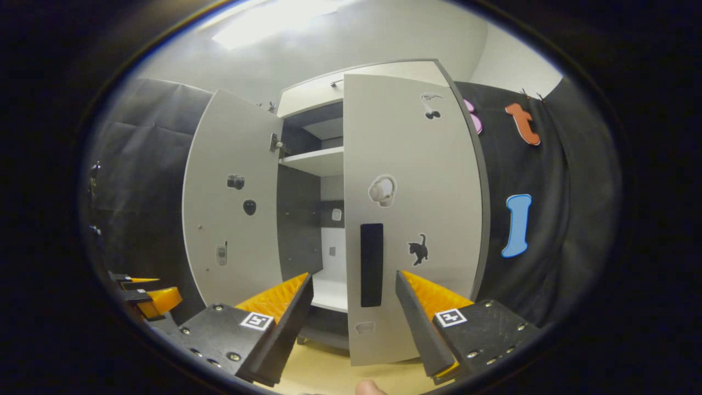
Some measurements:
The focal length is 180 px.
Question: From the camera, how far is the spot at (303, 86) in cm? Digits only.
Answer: 43.5

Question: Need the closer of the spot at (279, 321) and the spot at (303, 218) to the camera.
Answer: spot at (279, 321)

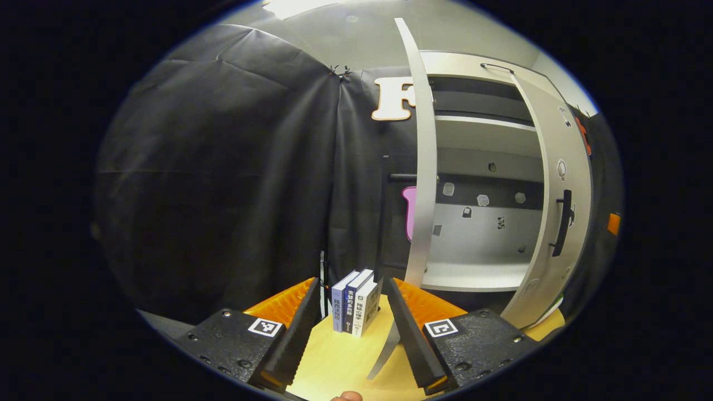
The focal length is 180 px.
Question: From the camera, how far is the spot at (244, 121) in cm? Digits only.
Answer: 39.7

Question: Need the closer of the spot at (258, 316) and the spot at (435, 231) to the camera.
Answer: spot at (258, 316)

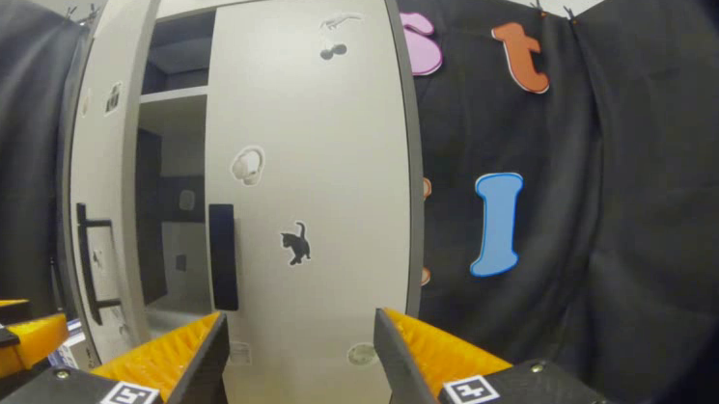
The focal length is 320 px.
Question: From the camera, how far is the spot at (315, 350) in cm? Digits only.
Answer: 36.0

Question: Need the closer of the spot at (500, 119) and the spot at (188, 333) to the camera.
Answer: spot at (188, 333)

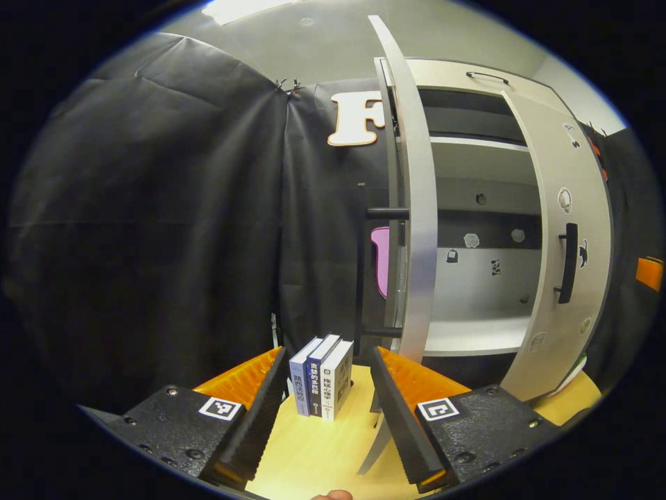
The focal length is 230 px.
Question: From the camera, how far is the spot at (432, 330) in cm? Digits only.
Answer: 45.6

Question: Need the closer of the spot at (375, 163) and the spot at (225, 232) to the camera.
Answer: spot at (225, 232)

